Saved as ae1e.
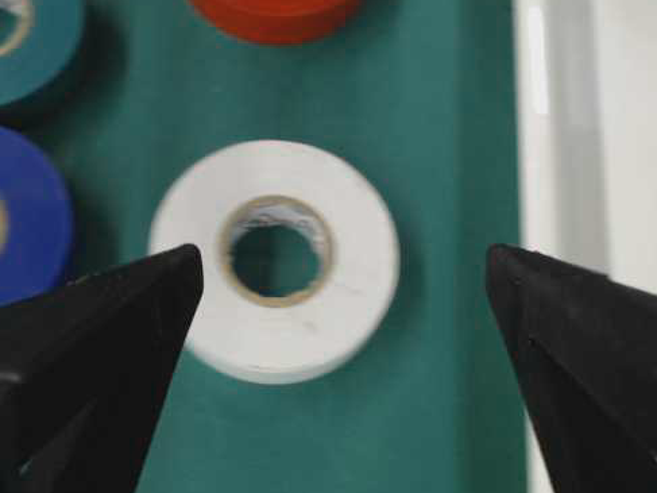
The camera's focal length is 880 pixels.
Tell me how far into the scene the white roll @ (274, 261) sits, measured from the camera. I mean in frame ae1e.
About 28.7 centimetres.
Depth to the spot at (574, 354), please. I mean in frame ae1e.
Close to 11.2 centimetres.
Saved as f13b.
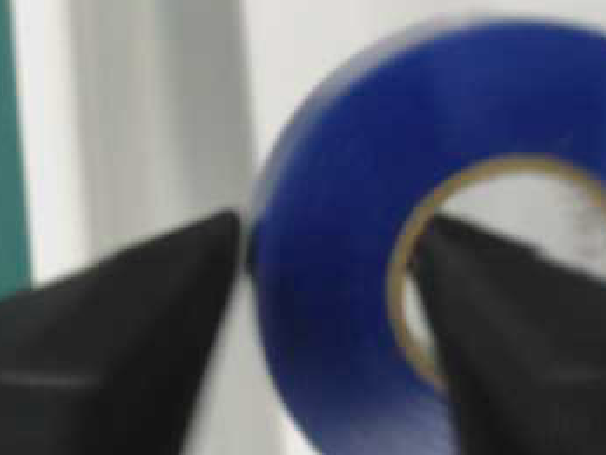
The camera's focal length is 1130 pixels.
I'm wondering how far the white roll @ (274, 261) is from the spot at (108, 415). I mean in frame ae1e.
Best guess: 16.2 centimetres.
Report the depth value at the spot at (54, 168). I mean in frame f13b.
The camera is 17.8 centimetres from the spot at (54, 168).
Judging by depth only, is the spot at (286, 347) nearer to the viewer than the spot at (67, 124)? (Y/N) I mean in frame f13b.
Y
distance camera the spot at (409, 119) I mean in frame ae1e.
31.0 centimetres or so.
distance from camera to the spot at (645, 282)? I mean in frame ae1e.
I'd say 29.4 centimetres.
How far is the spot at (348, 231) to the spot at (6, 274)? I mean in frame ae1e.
My estimate is 10.3 centimetres.
